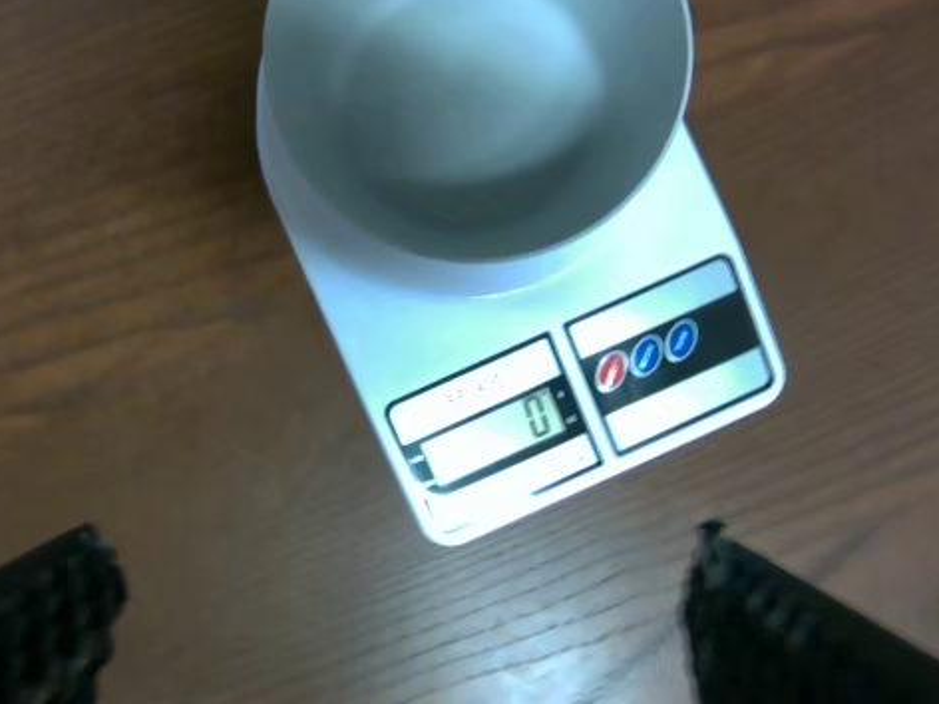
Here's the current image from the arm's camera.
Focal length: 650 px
how far left or right do the fingers have to go to be in line with the white kitchen scale near x=550, y=364
a) 0.05 m right b) 0.05 m left
a

how far left or right do the fingers have to go to be in line with the red button near x=611, y=368
a) 0.08 m right b) 0.08 m left
a

Would the hand remain short of the red button near x=611, y=368 following a 0.2 m forward move along its axis?
a) No b) Yes
a

